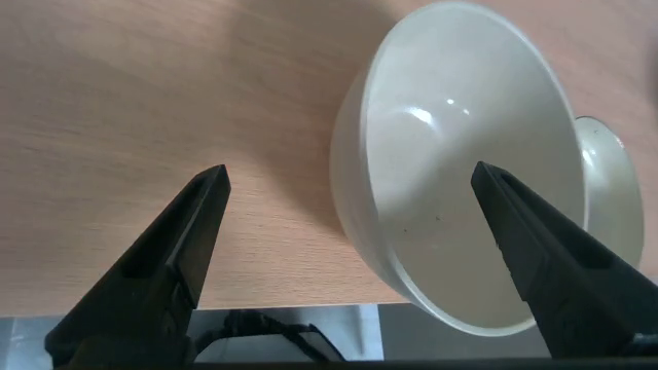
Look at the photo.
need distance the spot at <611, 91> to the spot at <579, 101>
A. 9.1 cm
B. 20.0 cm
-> A. 9.1 cm
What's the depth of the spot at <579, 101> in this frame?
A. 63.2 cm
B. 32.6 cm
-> B. 32.6 cm
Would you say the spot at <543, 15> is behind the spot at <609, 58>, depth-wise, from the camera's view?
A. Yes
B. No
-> B. No
